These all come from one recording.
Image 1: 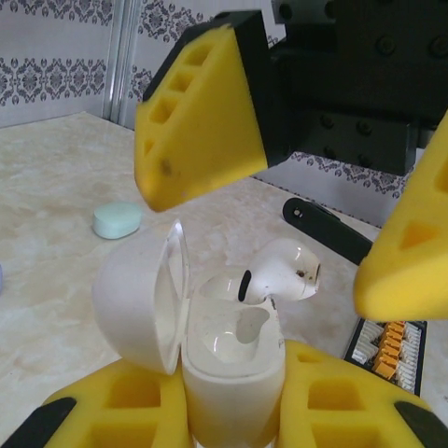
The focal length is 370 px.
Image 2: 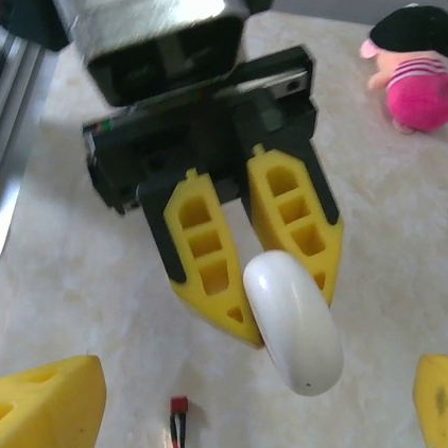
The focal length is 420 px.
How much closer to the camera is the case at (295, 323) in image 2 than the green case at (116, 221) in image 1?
277 mm

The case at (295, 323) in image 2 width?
23 mm

